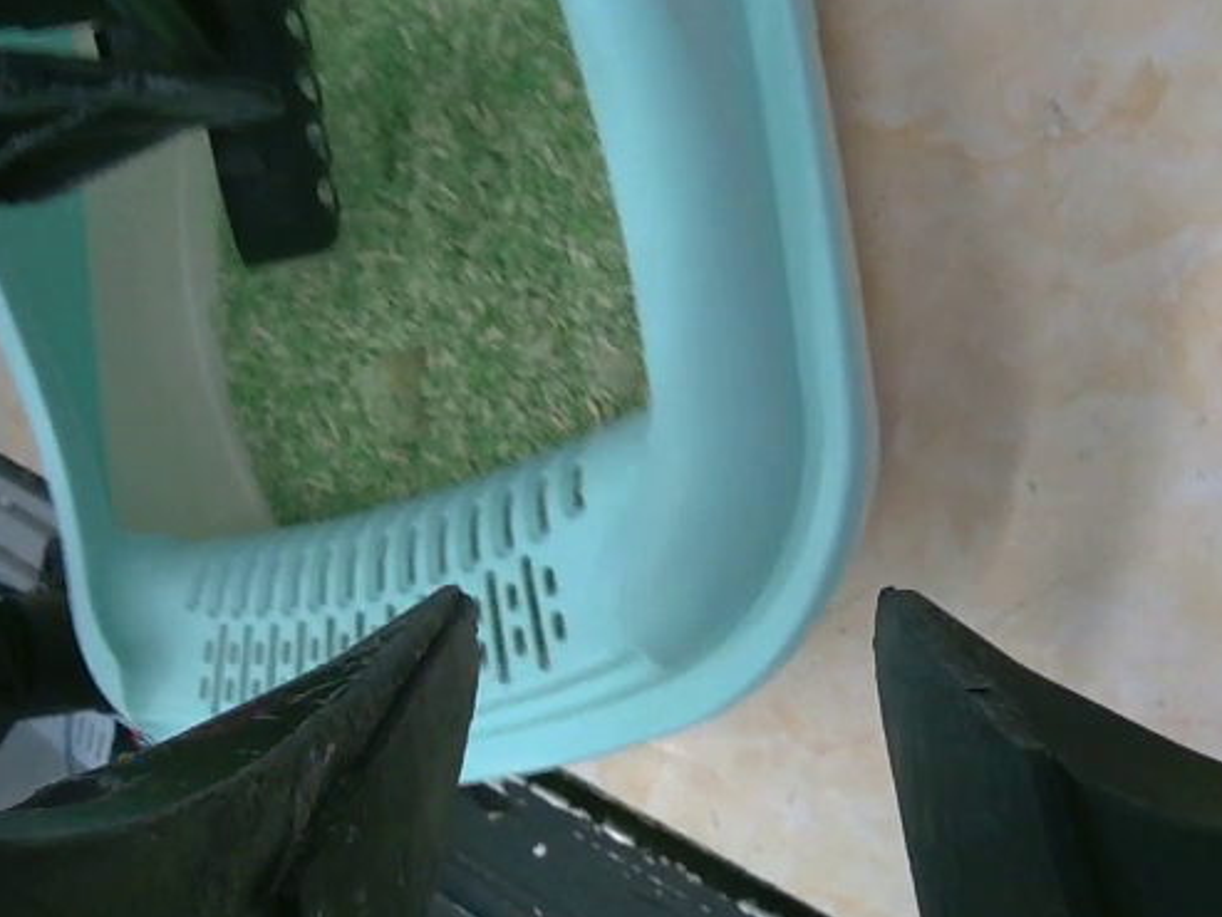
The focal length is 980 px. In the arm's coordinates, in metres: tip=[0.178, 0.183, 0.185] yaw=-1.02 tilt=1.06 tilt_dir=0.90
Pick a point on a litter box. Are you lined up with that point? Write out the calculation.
Litter box: pixel (653, 563)
Going straight down, the gripper lands at: (980, 586)
Gap right in the image: about -0.045 m
Gap up in the image: about 0.007 m
Image right, in the arm's axes = (cos(yaw), sin(yaw)) = (cos(-1.02), sin(-1.02)) = (0.523, -0.852)
Image up, in the arm's axes = (-sin(yaw), cos(yaw)) = (0.852, 0.523)
Move = gap right * image right + gap up * image up = -0.045 * (0.523, -0.852) + 0.007 * (0.852, 0.523) = (-0.018, 0.042) m
Goal = tip + move = (0.178, 0.183) + (-0.018, 0.042) = (0.160, 0.225) m
Distance to move = sqrt((-0.018)^2 + 0.042^2) = 0.046 m
Lined up (within 0.02 m)? 0.046 >= 0.02, so no
